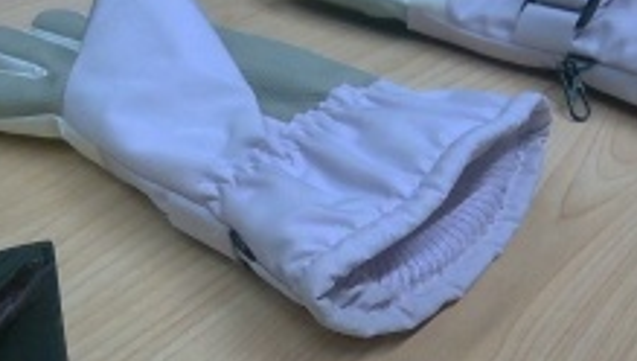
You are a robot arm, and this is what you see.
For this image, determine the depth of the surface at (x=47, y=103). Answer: about 23.3 centimeters
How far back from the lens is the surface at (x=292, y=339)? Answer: about 16.5 centimeters
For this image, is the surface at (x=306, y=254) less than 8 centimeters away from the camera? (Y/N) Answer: N
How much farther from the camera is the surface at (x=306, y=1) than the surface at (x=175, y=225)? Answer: about 19.2 centimeters
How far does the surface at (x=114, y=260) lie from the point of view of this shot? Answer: about 19.3 centimeters
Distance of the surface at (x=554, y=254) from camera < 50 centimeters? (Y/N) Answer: Y
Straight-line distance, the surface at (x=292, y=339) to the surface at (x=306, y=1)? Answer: about 26.6 centimeters
